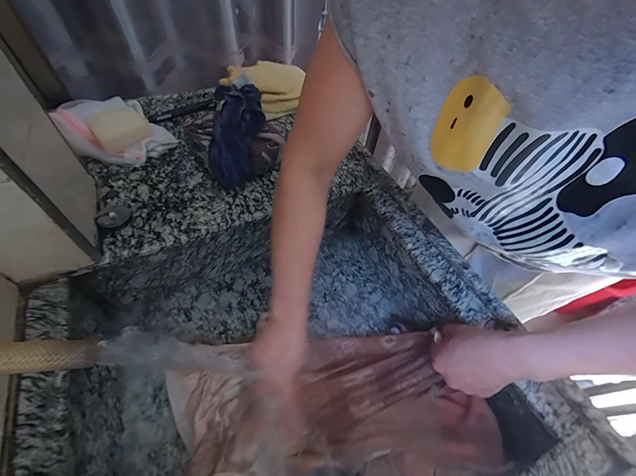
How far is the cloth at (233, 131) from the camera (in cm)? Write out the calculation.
Endpoints: (245, 75), (230, 188)
Physical size: about 19.1 cm
Size in the image = sqrt((245 - 230)^2 + (188 - 75)^2) = 114 px
Focal length: about 280 px
Depth = focal length * physical size / size in the image = 280 * 19.1 / 114 = 46.9 cm
